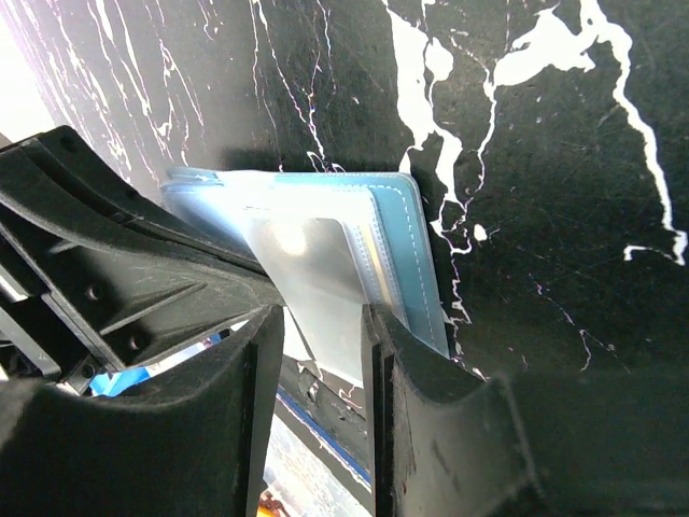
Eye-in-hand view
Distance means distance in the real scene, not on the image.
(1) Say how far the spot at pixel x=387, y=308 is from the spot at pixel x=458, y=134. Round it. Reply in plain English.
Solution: That's roughly 0.06 m.
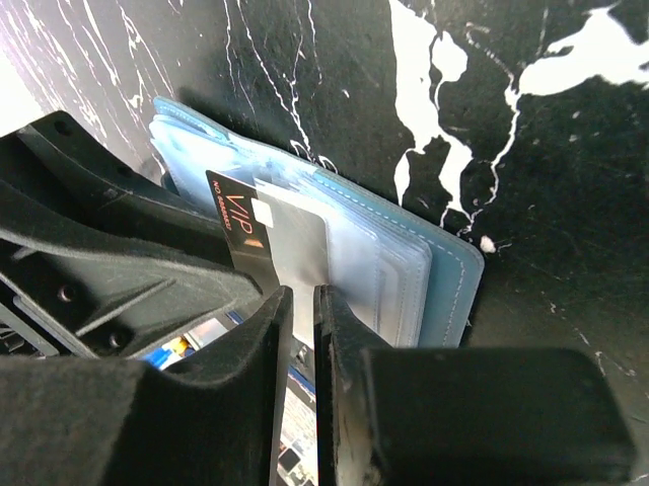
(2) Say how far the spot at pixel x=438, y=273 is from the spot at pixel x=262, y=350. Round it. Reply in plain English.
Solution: That's roughly 0.05 m.
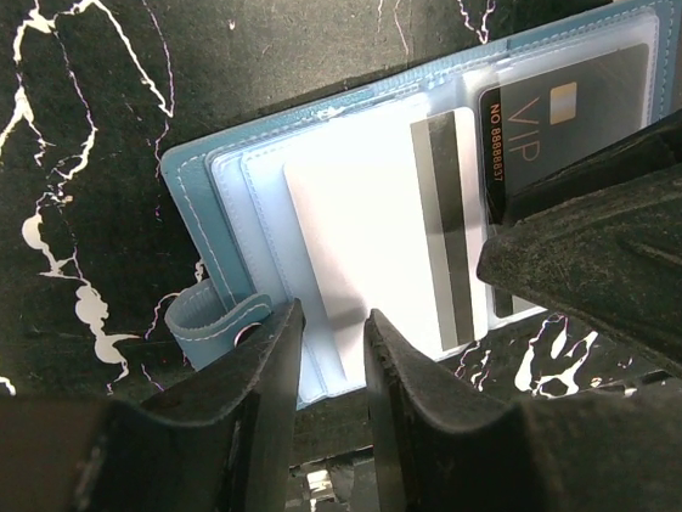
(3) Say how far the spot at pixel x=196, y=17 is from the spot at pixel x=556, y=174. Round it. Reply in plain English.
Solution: That's roughly 0.11 m.
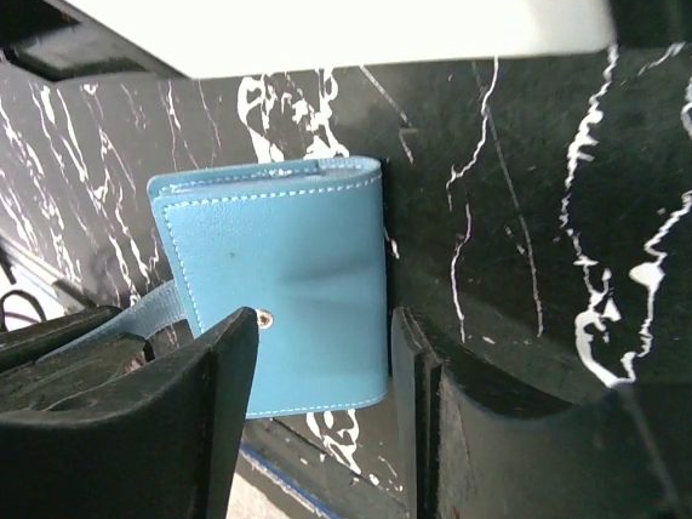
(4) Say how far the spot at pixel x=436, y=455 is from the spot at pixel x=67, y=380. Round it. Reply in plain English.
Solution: That's roughly 0.13 m.
